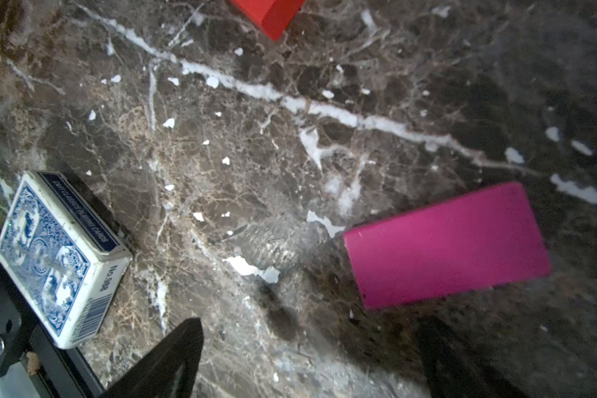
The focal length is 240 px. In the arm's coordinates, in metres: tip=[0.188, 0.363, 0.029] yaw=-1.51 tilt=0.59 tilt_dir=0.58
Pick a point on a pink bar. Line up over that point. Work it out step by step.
Pink bar: at (468, 243)
Spot straight below the gripper: (319, 310)
Gap right in the picture: about 0.057 m
Gap up in the picture: about 0.034 m
Picture right, in the arm's axes = (cos(yaw), sin(yaw)) = (cos(-1.51), sin(-1.51)) = (0.061, -0.998)
Picture up, in the arm's axes = (-sin(yaw), cos(yaw)) = (0.998, 0.061)
Move = gap right * picture right + gap up * picture up = 0.057 * (0.061, -0.998) + 0.034 * (0.998, 0.061) = (0.037, -0.055) m
Goal = tip + move = (0.188, 0.363) + (0.037, -0.055) = (0.225, 0.308) m
Distance to move = sqrt(0.037^2 + (-0.055)^2) = 0.066 m
Lined up already (within 0.02 m)? 0.066 >= 0.02, so no
